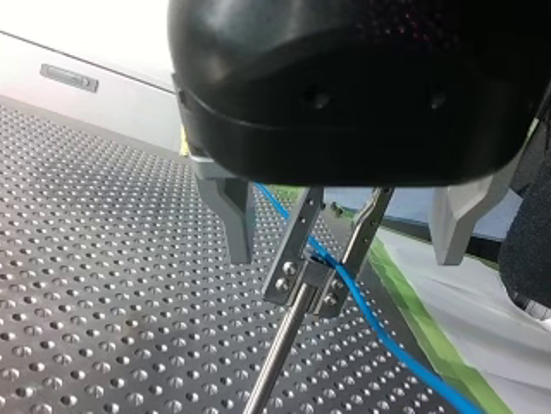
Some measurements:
the thin post near (272, 361) z-depth (centimetres): 20.1
less depth (point (11, 100) vs point (47, 94)): point (11, 100)
point (55, 47) depth from viewpoint (centimetres): 121.5
